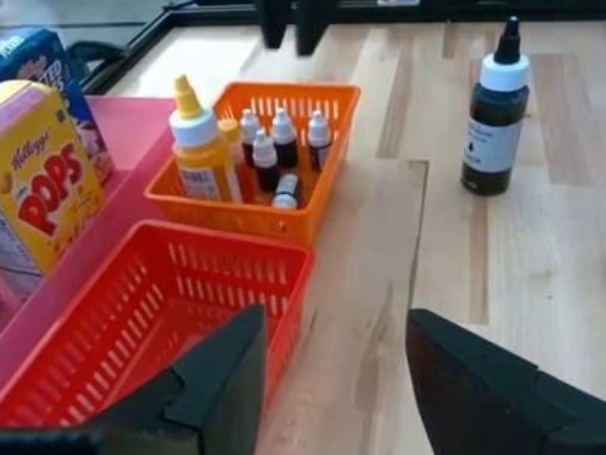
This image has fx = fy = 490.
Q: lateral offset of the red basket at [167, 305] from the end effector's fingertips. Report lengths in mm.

90 mm to the left

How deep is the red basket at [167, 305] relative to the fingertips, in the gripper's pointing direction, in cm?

Around 18.2 cm

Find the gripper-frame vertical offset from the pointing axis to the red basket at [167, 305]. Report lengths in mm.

89 mm down

